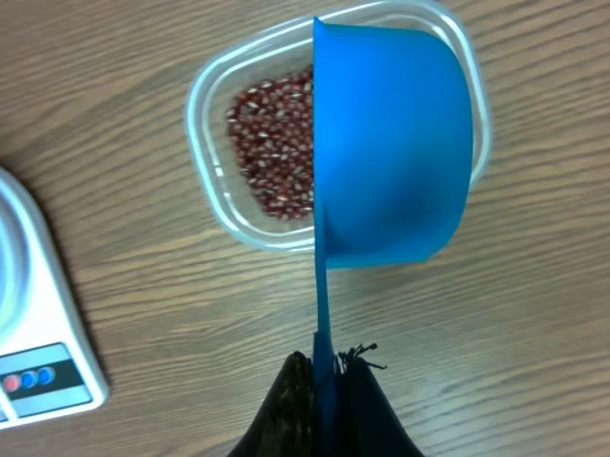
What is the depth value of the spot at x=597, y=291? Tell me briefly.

It's 28 cm away.

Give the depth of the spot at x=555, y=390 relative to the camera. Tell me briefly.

30 cm from the camera.

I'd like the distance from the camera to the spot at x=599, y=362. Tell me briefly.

I'd say 29 cm.

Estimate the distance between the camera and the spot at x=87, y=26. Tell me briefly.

It's 30 cm away.

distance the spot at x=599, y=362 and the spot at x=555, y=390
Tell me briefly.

Estimated: 4 cm.

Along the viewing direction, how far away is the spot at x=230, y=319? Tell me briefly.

Close to 32 cm.

